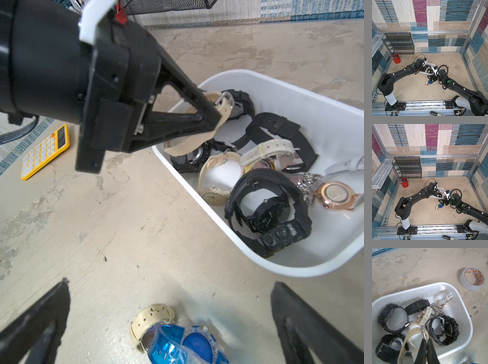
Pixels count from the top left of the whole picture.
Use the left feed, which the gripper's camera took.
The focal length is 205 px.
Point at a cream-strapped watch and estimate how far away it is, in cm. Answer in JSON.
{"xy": [150, 316], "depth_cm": 18.6}
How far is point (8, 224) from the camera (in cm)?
41.8
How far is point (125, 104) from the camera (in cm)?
10.0
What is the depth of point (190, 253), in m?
0.25
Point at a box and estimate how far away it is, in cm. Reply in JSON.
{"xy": [324, 270], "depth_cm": 14.2}
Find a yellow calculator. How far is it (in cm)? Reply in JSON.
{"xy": [45, 151], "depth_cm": 48.2}
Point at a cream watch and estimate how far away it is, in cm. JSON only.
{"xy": [187, 146], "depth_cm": 19.0}
